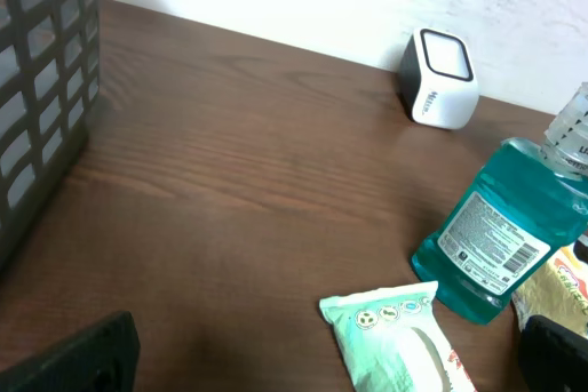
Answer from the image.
**Left or right of the gripper: the teal translucent plastic bottle located at (526, 209)?**
right

**left or right for the packet located at (407, 372)**
right

**What's the left-right, up-down, front-back correction to get the jaws on the white barcode scanner (centimetres)? Number only. Positive means right and down and forward.**
(12.4, -1.0, 40.8)

**find the forward offset of the teal translucent plastic bottle located at (526, 209) from the fingertips along the gripper's pointing direction
Measure in centimetres. Number only.**
12.7

